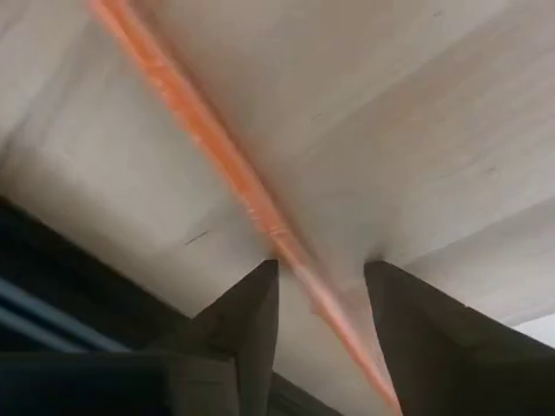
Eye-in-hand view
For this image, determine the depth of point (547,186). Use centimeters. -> About 7.8 cm from the camera.
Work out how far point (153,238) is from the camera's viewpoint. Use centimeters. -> It's about 10.1 cm away.
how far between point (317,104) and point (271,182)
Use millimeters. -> I get 21 mm.
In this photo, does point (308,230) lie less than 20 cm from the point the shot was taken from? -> yes
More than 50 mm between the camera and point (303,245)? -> yes
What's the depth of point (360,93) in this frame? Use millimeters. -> Estimated at 72 mm.
